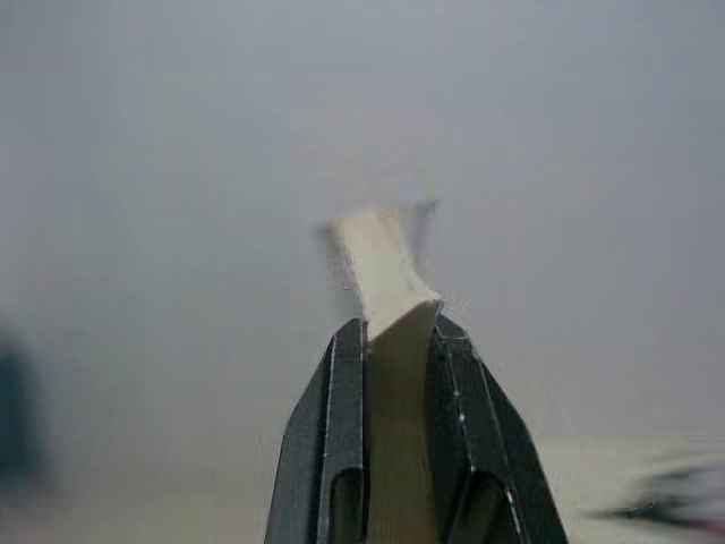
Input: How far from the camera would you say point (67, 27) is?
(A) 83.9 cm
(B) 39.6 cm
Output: A
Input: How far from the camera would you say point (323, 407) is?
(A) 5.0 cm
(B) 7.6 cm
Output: B
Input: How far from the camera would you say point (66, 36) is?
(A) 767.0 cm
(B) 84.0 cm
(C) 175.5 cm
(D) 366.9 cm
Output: B
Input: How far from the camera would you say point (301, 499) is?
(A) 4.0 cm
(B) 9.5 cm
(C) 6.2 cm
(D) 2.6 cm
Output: C
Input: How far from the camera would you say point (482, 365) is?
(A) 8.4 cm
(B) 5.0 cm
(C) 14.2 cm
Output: A
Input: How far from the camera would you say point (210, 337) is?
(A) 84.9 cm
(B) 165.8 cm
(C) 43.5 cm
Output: A
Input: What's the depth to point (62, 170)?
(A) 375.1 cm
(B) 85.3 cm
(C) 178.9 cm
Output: B
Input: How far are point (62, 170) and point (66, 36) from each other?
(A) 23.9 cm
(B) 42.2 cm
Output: A
